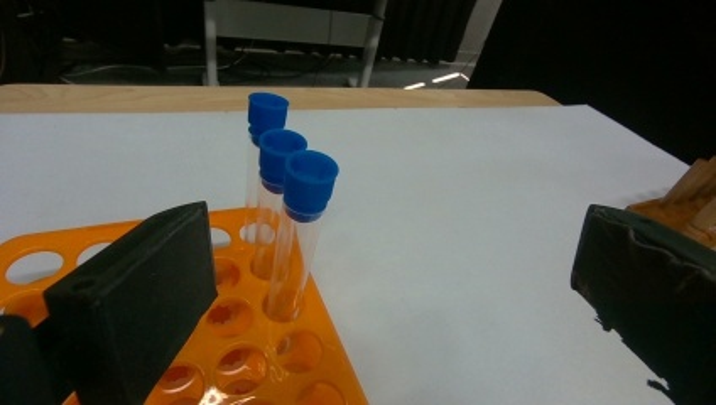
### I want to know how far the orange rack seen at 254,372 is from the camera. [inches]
5.4

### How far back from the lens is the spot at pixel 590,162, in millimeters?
456

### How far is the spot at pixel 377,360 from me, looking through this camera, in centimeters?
20.0

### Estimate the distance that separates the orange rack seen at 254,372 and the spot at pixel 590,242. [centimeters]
11.9

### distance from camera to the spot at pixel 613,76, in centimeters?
104.9

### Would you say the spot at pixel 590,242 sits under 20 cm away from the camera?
Yep

